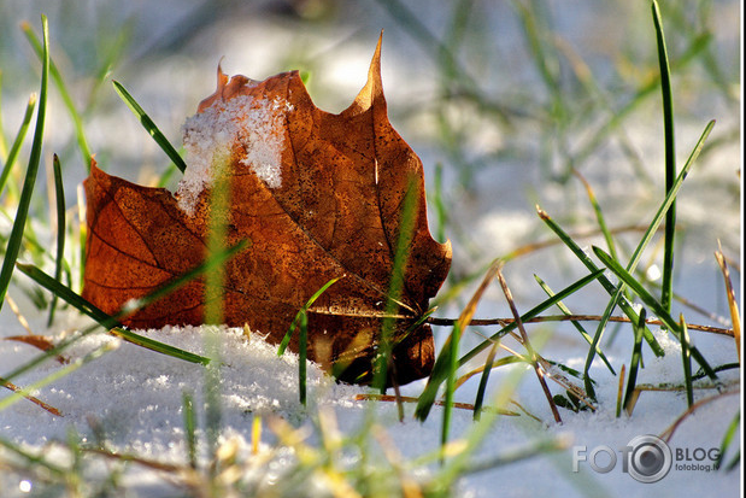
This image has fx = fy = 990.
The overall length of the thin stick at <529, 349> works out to 0.04 meters.
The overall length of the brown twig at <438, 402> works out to 0.04 meters.
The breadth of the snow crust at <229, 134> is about 0.02 meters.
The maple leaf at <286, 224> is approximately 0.08 meters in width.
